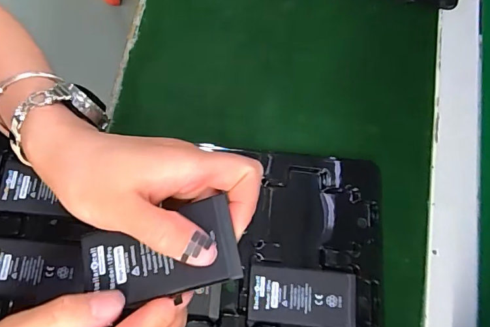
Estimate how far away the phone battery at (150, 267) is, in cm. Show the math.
Edges: (84, 277), (235, 234)
Physical size ≈ 8.4 cm
Size in the image = √((235 - 84)² + (277 - 234)²) = 157 px
Focal length ≈ 400 px
Distance from the camera = focal length × physical size / size in the image = 400 × 8.4 / 157 = 21.4 cm
